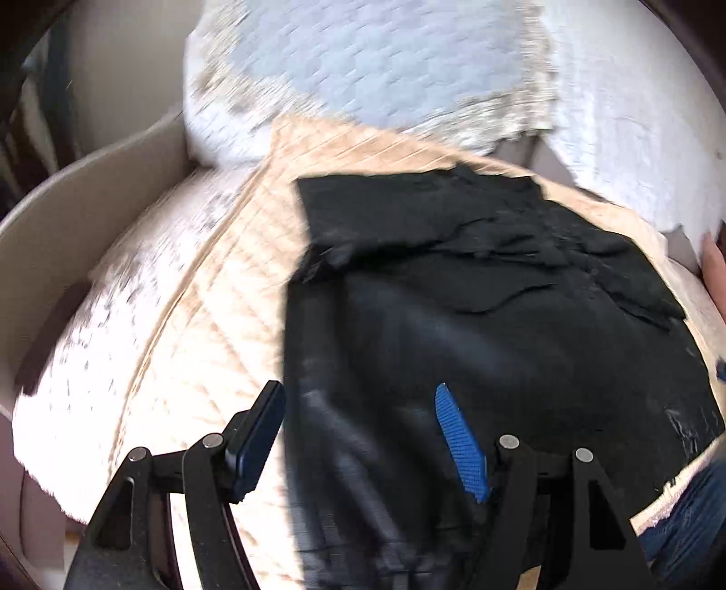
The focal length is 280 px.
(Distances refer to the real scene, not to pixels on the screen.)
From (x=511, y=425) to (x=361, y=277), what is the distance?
0.144 metres

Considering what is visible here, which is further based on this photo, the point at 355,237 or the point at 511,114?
the point at 511,114

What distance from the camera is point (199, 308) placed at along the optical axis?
191 millimetres

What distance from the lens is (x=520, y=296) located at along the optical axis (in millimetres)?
216

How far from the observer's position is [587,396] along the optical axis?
14.0 cm

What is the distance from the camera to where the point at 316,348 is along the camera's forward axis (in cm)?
15.3

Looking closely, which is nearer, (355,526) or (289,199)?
(355,526)

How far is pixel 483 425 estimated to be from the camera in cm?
8.4

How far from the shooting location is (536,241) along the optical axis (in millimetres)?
288

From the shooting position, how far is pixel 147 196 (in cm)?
33.9

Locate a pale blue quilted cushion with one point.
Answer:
(363, 58)

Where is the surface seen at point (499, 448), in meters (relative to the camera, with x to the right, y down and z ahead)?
(0.041, 0.039, 0.067)

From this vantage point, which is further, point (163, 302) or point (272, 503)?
point (163, 302)

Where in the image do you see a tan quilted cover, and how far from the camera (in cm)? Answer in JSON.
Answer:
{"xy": [218, 318], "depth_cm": 18.6}

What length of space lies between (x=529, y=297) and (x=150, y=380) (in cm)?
30.4

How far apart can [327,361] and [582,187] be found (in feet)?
2.165

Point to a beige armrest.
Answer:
(91, 181)

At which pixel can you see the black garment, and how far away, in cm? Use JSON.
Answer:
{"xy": [476, 318], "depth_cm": 18.8}

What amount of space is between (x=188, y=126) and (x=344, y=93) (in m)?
0.314

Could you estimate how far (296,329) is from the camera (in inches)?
6.45

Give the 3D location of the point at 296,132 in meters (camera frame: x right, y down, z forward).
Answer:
(-0.098, -0.285, 0.371)
